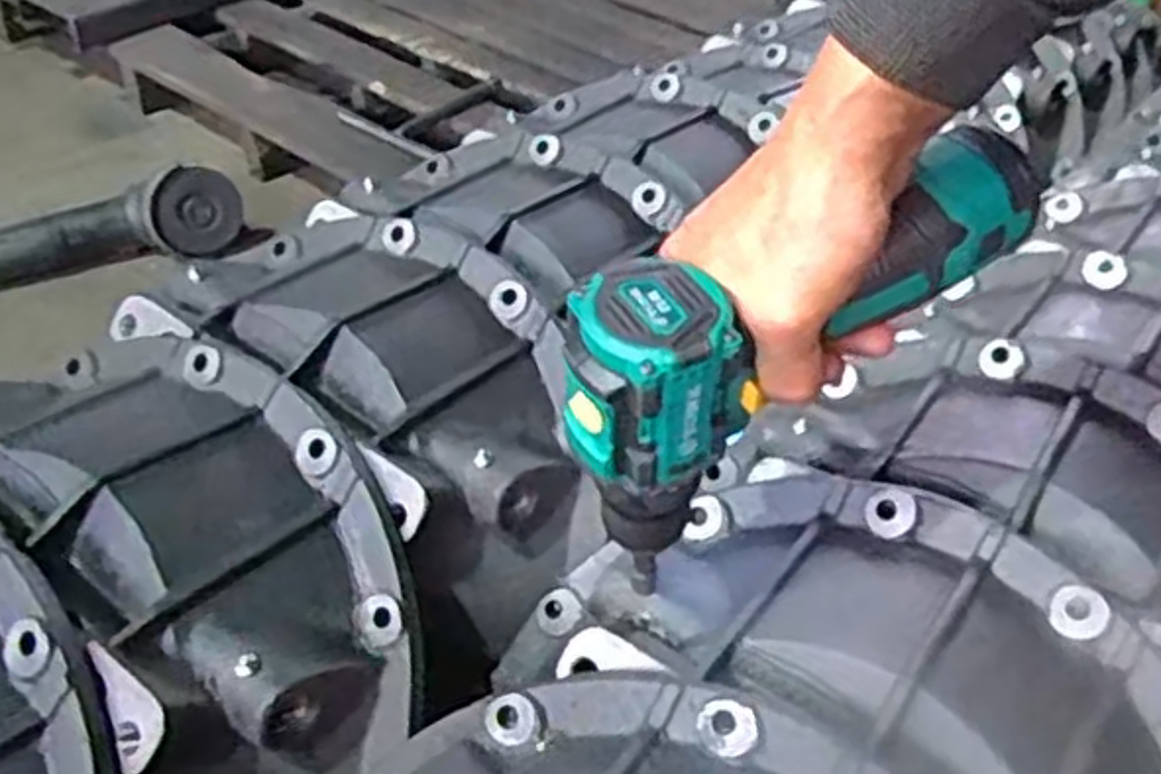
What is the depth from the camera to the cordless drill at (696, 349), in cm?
46.5
